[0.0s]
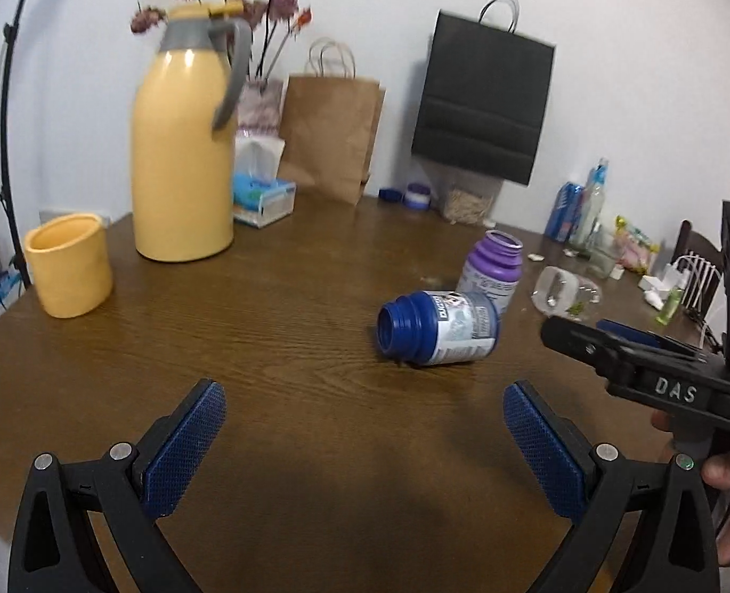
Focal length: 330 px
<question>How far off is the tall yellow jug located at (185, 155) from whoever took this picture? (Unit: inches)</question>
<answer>It's roughly 11.3 inches from the lens.</answer>
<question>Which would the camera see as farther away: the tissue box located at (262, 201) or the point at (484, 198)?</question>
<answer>Probably the point at (484, 198).</answer>
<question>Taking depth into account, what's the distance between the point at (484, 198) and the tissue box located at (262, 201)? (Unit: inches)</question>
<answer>Close to 18.6 inches.</answer>
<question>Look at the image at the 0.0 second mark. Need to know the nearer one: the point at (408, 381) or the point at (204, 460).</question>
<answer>It's the point at (204, 460).</answer>
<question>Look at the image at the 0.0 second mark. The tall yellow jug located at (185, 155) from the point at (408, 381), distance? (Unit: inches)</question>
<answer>Approximately 12.5 inches.</answer>
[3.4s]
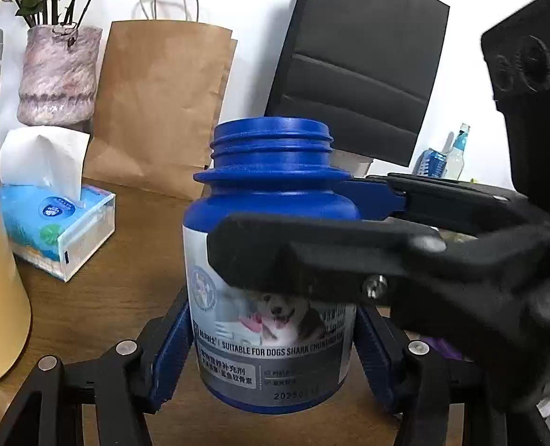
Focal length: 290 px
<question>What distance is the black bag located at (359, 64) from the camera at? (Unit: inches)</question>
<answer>That's 14.6 inches.</answer>
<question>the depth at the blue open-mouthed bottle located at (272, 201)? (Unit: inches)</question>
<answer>3.2 inches or so.</answer>
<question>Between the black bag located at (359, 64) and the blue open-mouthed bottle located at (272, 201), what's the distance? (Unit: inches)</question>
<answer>Just about 15.4 inches.</answer>
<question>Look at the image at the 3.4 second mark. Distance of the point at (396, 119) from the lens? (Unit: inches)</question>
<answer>The point at (396, 119) sits about 16.6 inches away.</answer>
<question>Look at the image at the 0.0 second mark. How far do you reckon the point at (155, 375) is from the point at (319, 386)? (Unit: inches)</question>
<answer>Estimated: 5.2 inches.</answer>
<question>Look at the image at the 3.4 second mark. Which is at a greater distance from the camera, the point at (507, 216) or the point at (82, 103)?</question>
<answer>The more distant is the point at (82, 103).</answer>
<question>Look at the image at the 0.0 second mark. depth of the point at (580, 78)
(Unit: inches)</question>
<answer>21.9 inches.</answer>
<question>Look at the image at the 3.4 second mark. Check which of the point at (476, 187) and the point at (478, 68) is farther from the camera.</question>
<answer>That's the point at (478, 68).</answer>
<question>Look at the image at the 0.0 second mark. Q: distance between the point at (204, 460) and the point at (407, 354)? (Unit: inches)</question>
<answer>The distance is about 6.8 inches.</answer>
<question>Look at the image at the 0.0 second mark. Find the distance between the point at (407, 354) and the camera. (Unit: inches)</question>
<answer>Around 10.3 inches.</answer>
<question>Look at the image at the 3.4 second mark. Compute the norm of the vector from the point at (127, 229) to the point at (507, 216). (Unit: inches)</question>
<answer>roughly 14.0 inches</answer>
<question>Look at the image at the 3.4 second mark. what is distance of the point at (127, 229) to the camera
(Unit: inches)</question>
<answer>About 12.5 inches from the camera.</answer>
